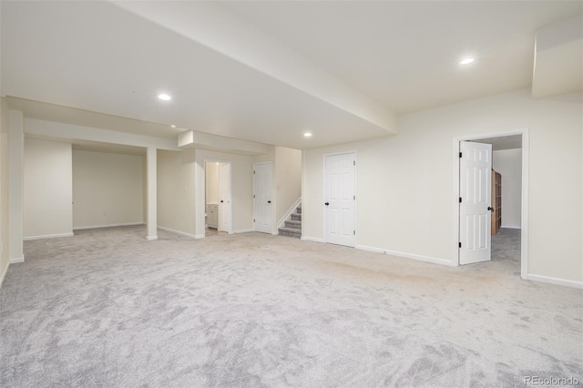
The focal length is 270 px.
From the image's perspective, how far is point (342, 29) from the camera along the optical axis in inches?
90.8

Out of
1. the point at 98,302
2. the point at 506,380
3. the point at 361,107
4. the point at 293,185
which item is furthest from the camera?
the point at 293,185

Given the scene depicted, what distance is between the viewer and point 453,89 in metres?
3.61

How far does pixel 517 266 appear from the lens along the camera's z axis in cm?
414

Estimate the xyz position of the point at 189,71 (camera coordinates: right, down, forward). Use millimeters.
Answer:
(-912, -1091, 2385)

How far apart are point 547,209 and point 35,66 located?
5748 mm

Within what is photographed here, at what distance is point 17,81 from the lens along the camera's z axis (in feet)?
8.61

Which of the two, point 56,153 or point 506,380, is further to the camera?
point 56,153

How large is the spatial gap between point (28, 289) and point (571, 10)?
5951 millimetres

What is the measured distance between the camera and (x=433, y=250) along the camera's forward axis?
4.44m

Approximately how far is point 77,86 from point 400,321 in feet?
12.7

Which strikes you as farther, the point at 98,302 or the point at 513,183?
the point at 513,183

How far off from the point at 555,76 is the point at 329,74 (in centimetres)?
231

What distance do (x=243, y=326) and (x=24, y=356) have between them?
1556 millimetres

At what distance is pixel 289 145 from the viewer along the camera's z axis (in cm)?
605

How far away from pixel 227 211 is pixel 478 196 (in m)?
5.92

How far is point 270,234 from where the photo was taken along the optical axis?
289 inches

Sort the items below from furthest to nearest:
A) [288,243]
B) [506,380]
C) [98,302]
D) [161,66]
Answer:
[288,243]
[98,302]
[161,66]
[506,380]

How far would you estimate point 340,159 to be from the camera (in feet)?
19.2

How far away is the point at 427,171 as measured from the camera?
4504 mm

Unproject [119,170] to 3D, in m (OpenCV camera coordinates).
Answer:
(-5.64, -0.76, 8.80)

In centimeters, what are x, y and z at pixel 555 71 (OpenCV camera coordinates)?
(258, -120, 262)

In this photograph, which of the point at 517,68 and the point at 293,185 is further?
the point at 293,185
